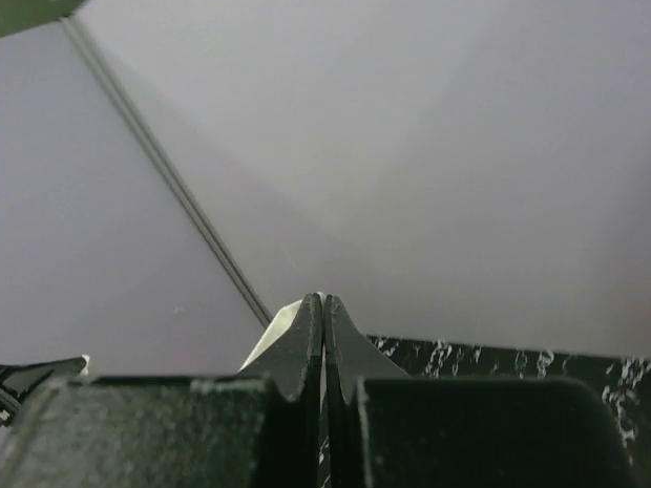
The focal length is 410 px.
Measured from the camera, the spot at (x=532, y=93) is 54.3 centimeters away.
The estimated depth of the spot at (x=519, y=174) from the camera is 61.8 centimeters.
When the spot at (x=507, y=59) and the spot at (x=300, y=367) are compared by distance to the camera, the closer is the spot at (x=300, y=367).
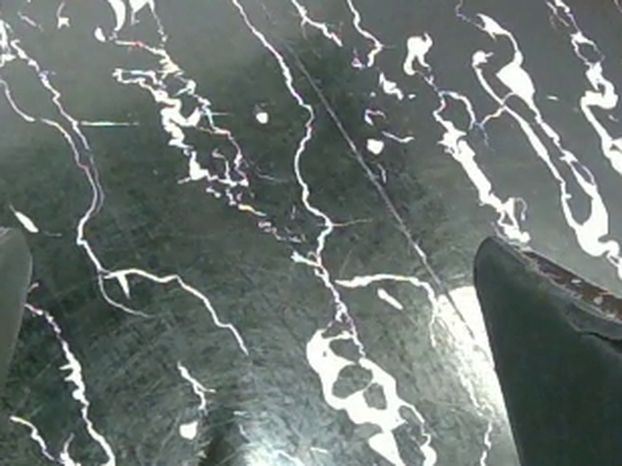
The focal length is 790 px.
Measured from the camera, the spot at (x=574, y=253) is 33.8 centimeters away.
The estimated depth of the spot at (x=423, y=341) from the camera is 30.9 centimeters.
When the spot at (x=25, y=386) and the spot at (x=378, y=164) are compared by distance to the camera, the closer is the spot at (x=25, y=386).
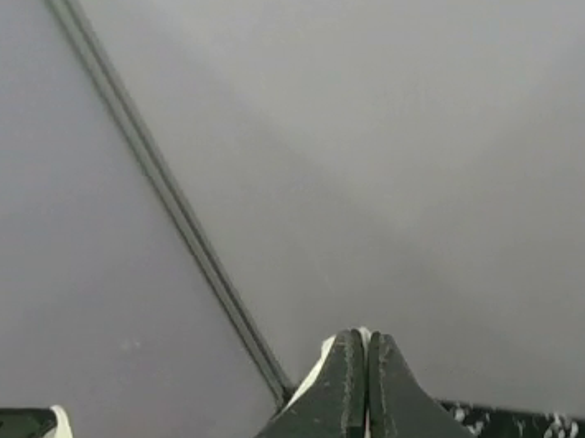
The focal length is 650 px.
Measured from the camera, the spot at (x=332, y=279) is 97.3 centimeters away.
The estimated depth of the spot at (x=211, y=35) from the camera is 82.4 centimeters.
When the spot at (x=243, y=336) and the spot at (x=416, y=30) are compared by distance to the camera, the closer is the spot at (x=416, y=30).
